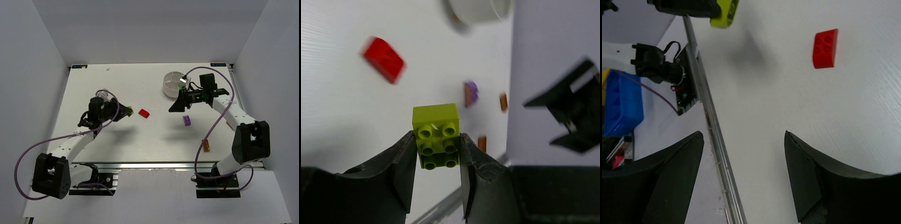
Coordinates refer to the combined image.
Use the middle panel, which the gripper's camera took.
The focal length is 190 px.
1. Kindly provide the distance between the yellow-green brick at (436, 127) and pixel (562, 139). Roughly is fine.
22 cm
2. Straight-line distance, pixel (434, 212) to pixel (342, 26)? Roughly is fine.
38 cm
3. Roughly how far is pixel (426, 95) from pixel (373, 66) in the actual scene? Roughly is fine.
12 cm
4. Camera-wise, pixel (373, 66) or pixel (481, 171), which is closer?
Pixel (481, 171)
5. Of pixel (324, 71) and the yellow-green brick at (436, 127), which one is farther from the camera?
Pixel (324, 71)
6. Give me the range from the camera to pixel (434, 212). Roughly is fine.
41 cm
